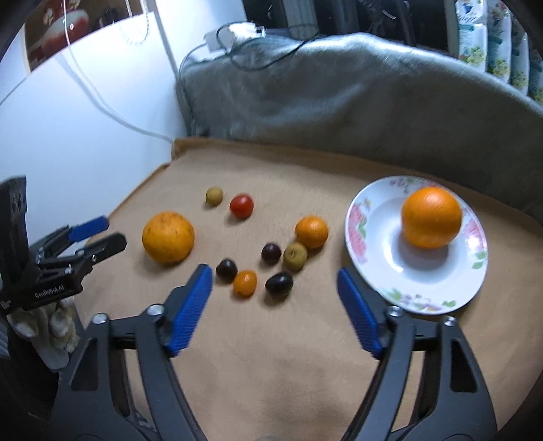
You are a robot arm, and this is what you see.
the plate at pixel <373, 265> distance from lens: 180 millimeters
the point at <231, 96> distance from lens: 337 millimeters
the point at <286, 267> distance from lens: 220 millimeters
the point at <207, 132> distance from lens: 435 millimeters
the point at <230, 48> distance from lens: 286 millimeters
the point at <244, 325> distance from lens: 182 millimeters
